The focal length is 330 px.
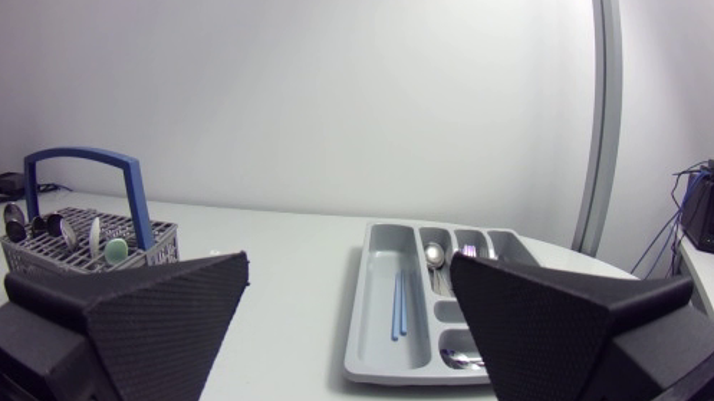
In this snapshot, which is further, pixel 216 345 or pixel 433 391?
pixel 433 391

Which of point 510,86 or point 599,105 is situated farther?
point 510,86

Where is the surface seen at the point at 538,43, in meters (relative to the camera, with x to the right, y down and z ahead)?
(0.493, -0.414, 0.711)

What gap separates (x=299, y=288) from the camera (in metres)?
0.468

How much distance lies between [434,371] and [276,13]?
78.6cm

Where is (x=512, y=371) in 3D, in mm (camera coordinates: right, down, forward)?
(38, 43, 66)

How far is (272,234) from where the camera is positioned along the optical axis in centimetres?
65.9

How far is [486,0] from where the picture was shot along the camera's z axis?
0.680 m

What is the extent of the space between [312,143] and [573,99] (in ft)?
2.446

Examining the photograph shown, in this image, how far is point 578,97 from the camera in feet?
2.468

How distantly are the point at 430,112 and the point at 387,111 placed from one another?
10.7 centimetres

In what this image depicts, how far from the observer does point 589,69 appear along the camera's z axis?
2.390 feet

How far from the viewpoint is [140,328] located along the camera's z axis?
0.162ft

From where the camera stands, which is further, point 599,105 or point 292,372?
point 599,105

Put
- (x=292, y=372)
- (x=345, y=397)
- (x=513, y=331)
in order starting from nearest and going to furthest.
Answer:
(x=513, y=331), (x=345, y=397), (x=292, y=372)

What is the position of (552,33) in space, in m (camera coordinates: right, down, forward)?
(0.547, -0.451, 0.701)

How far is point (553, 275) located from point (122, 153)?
40.26 inches

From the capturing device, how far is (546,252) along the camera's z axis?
617 millimetres

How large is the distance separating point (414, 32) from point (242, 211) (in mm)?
615

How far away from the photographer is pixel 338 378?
296 mm

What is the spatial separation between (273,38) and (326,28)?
13.2 centimetres

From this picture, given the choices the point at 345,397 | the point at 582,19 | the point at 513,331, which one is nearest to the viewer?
the point at 513,331

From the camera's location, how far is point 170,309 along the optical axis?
5.9 centimetres
